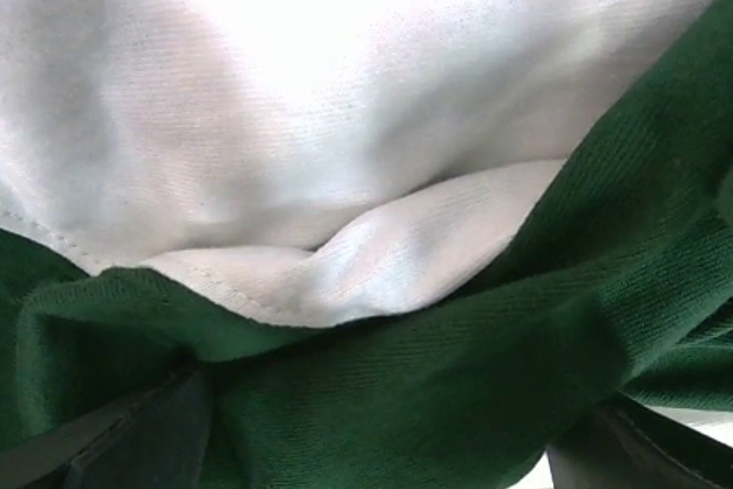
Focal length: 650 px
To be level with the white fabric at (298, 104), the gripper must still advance 0.7 cm.
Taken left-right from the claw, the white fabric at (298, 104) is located 1.2 cm left.
